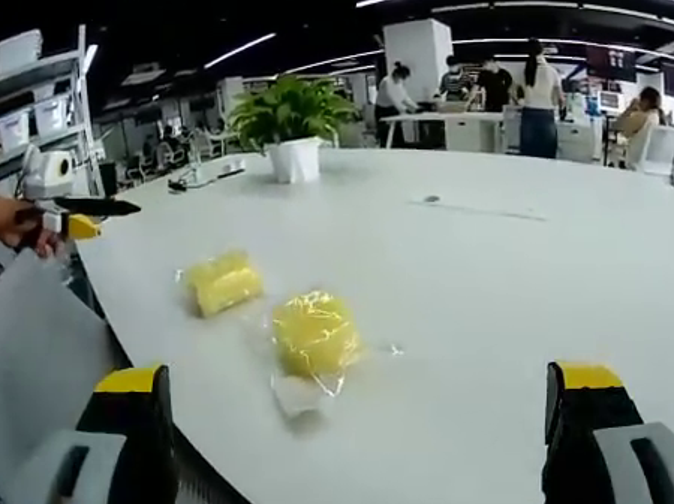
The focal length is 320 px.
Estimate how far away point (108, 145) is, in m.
4.267
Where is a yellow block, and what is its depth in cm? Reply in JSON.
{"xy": [222, 281], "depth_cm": 35.4}
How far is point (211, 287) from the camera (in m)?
0.344
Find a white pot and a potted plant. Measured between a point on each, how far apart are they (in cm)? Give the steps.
White pot: at (294, 157), depth ≈ 87.6 cm
Potted plant: at (285, 120), depth ≈ 81.7 cm
Gap in the image plane ≈ 9.7 cm
Depth gap = 87.6 − 81.7 = 5.9 cm
Total distance = √(gap in the image plane² + depth gap²) = √(9.7² + 5.9²) = 11.4 cm
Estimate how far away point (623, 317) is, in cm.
24.6
